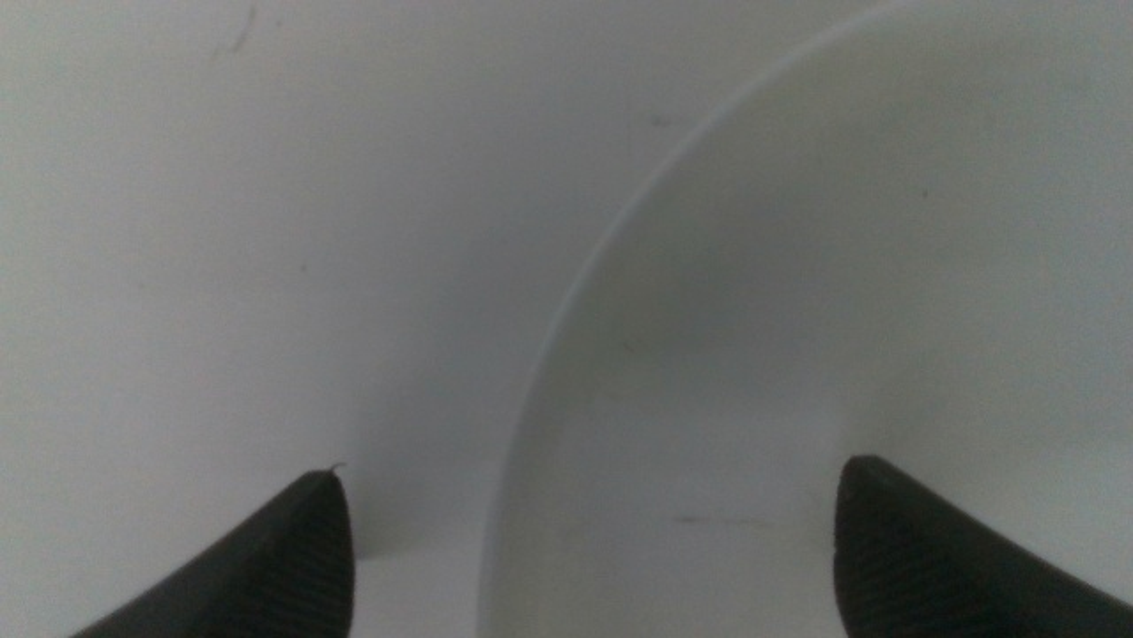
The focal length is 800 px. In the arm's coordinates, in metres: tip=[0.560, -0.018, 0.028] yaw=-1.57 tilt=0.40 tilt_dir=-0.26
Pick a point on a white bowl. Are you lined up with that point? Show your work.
White bowl: pixel (852, 295)
Going straight down, the gripper lands at: (575, 495)
Error right in the image ≈ 0.052 m
Error up in the image ≈ 0.034 m
Image right, in the arm's axes = (cos(yaw), sin(yaw)) = (cos(-1.57), sin(-1.57)) = (0.001, -1.000)
Image up, in the arm's axes = (-sin(yaw), cos(yaw)) = (1.000, 0.001)
Move = error right × image right + error up × image up = 0.052 × (0.001, -1.000) + 0.034 × (1.000, 0.001) = (0.034, -0.052) m
Target = tip + move = (0.560, -0.018) + (0.034, -0.052) = (0.594, -0.070) m
Distance to move = √(0.034² + (-0.052)²) = 0.062 m
Lined up (within 0.02 m)? 0.062 ≥ 0.02, so no
